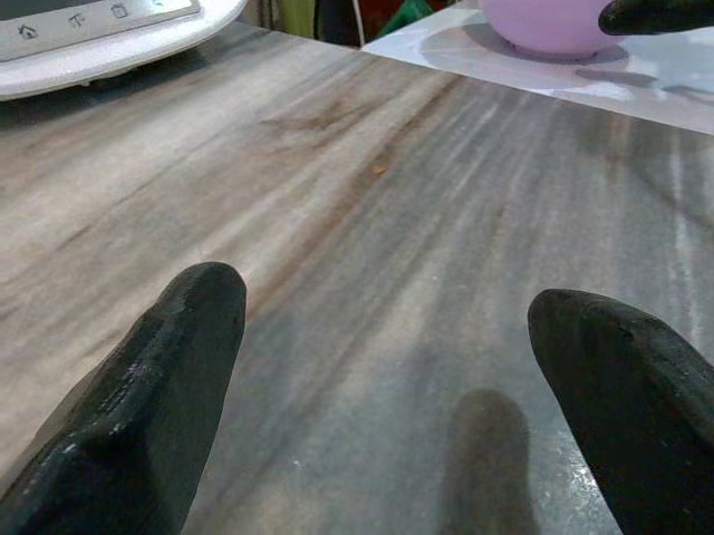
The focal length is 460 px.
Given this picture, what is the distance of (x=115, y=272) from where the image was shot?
0.514ft

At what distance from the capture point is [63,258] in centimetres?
16.2

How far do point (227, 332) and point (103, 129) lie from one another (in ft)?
0.672

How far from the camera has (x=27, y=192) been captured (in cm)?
19.5

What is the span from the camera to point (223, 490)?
10.2 centimetres

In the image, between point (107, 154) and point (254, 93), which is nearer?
point (107, 154)

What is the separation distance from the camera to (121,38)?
0.837 feet

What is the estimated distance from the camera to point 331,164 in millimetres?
210

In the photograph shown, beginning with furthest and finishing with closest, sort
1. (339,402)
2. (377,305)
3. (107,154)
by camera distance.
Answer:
(107,154)
(377,305)
(339,402)

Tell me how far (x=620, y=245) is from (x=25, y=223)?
231 millimetres

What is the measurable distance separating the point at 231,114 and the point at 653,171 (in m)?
0.216

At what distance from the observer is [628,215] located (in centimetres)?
18.0

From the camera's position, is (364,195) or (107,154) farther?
(107,154)

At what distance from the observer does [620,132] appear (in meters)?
0.236

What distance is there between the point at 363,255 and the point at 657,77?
0.887 ft

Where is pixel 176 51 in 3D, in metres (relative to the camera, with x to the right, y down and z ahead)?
(-0.118, -0.132, 0.280)

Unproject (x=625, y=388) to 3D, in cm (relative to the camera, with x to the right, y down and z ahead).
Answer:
(4.1, 2.0, 7.0)
